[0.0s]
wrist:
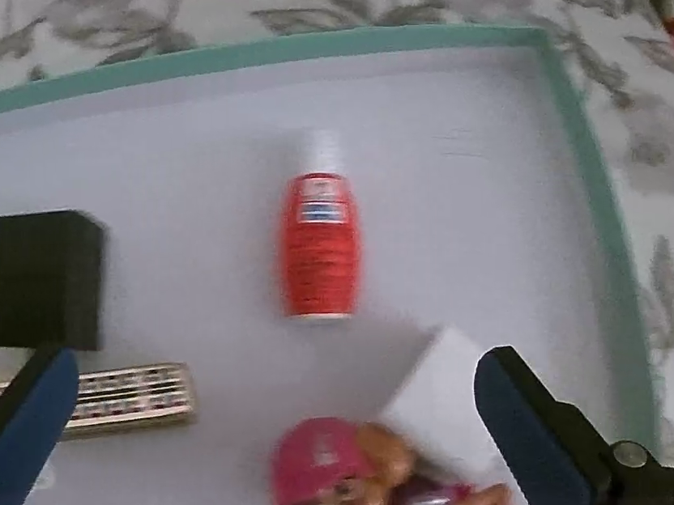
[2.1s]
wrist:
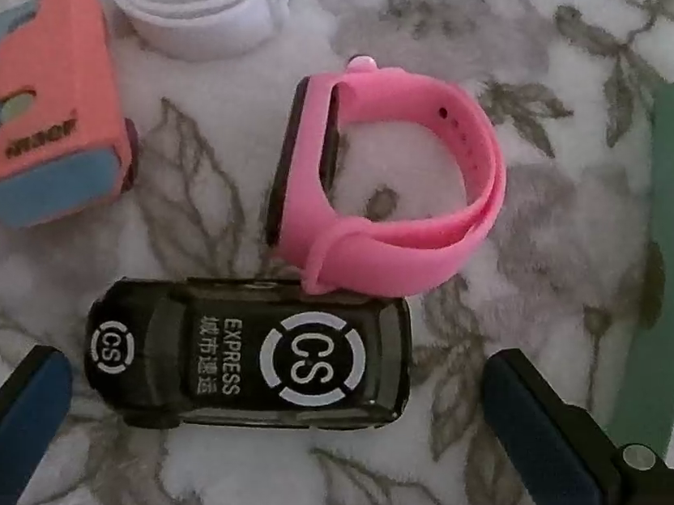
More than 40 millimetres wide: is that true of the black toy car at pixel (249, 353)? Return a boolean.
false
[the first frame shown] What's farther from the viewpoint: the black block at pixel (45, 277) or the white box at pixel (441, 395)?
the black block
